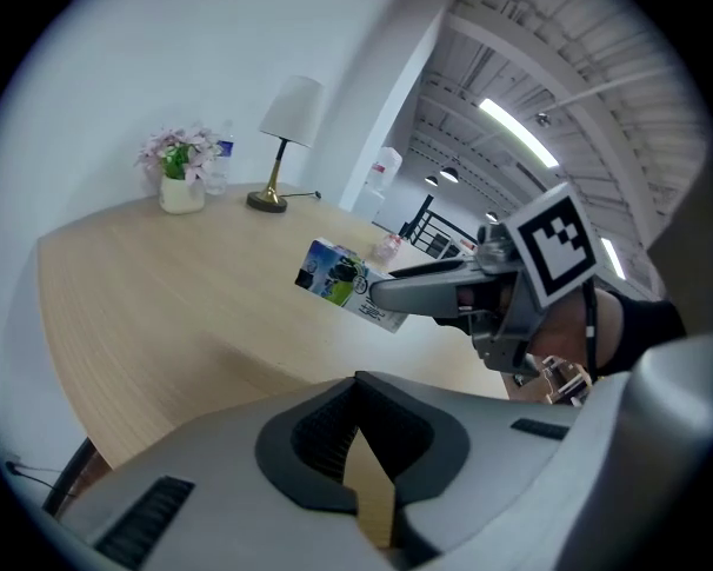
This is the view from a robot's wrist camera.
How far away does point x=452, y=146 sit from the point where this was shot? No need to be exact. 336 cm.
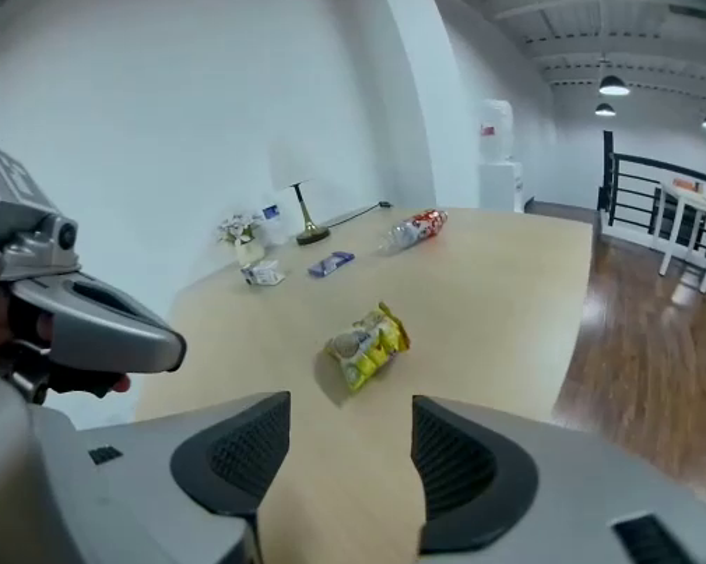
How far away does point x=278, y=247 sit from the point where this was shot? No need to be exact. 81 cm.
